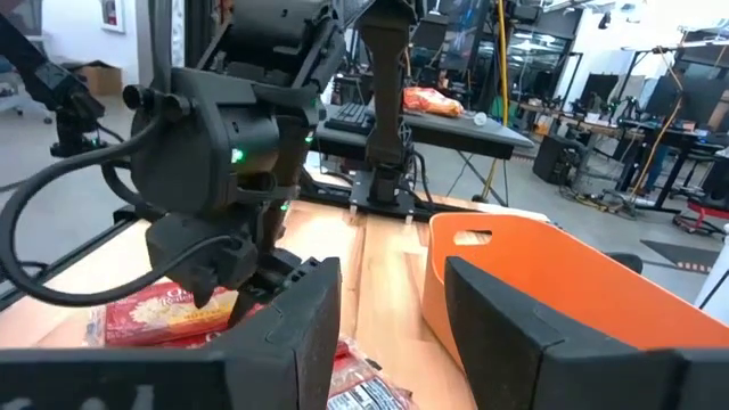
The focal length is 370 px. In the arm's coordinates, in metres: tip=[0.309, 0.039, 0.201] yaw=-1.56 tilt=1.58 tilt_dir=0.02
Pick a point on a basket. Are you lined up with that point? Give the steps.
Basket: at (535, 273)
Going straight down, the gripper lands: below the picture
Gap right in the picture ~ 0.252 m
Gap up in the picture ~ 0.332 m
Picture right, in the arm's axes = (cos(yaw), sin(yaw)) = (cos(-1.56), sin(-1.56)) = (0.011, -1.000)
Picture up, in the arm's axes = (-sin(yaw), cos(yaw)) = (1.000, 0.011)
Move = gap right * picture right + gap up * picture up = 0.252 * (0.011, -1.000) + 0.332 * (1.000, 0.011) = (0.335, -0.248) m
Goal = tip + move = (0.309, 0.039) + (0.335, -0.248) = (0.644, -0.209) m
Distance to move = sqrt(0.335**2 + (-0.248)**2) = 0.417 m
Lined up (within 0.02 m)? 0.417 >= 0.02, so no
